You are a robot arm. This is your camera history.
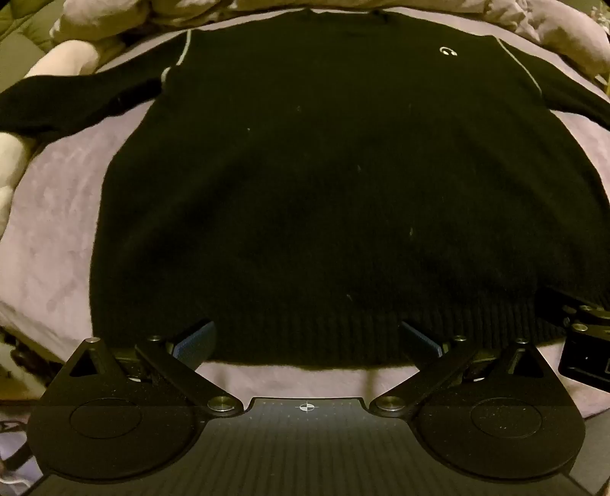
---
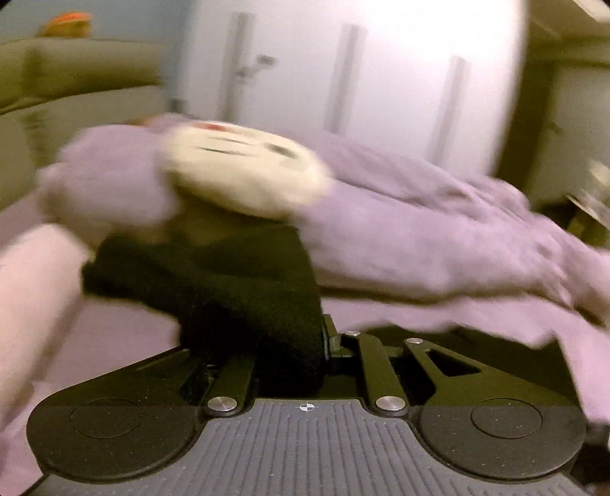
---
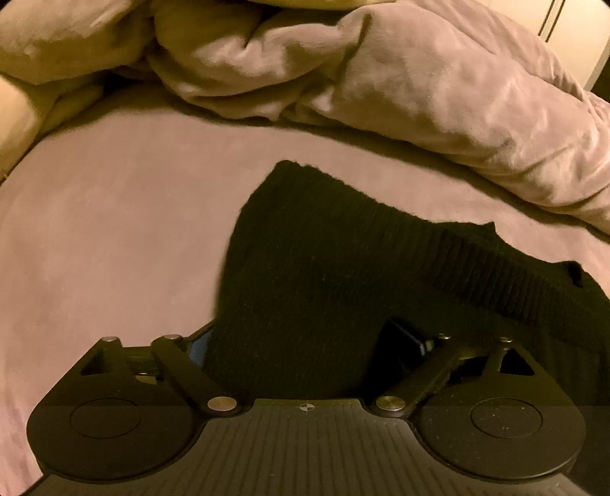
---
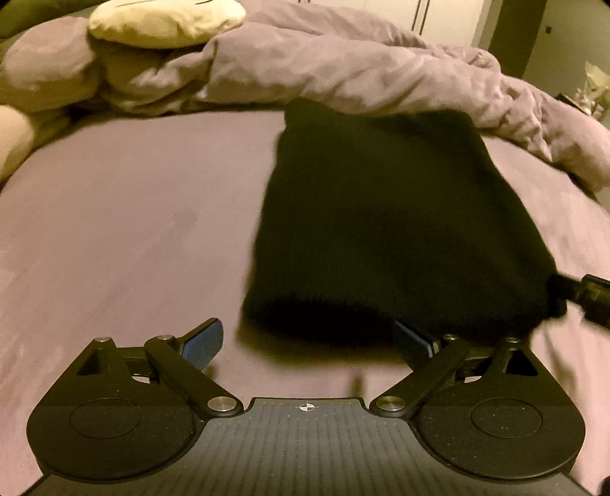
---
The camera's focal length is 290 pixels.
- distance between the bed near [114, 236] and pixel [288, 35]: 466 mm
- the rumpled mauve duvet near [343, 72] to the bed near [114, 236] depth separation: 173 mm
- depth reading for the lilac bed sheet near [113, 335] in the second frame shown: 331 mm
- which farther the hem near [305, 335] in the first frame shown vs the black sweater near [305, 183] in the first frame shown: the black sweater
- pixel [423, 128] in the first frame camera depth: 246 mm
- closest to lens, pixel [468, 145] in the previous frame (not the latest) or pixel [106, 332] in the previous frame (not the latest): pixel [106, 332] in the previous frame (not the latest)
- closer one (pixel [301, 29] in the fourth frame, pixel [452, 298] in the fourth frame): pixel [452, 298] in the fourth frame
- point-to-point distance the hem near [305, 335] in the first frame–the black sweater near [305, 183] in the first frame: 119 mm
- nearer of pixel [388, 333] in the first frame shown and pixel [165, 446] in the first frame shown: pixel [165, 446] in the first frame shown
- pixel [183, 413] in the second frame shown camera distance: 54 mm
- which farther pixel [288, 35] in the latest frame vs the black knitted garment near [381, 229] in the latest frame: pixel [288, 35] in the latest frame
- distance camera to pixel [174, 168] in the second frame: 390 mm
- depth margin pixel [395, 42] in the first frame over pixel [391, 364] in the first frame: 152 mm
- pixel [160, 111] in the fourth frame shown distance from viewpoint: 406 mm
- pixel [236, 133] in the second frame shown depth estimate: 479 mm
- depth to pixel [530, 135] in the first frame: 245 mm
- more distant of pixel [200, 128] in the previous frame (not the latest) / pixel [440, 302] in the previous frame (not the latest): pixel [200, 128] in the previous frame (not the latest)
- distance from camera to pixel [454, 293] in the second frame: 540 mm
